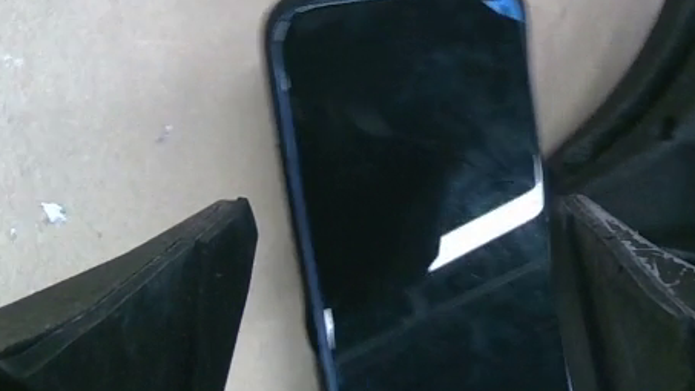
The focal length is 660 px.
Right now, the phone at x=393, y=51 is 4.8 centimeters from the gripper tips.
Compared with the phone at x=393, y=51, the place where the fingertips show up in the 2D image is lower.
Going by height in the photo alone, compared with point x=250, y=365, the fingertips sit higher.
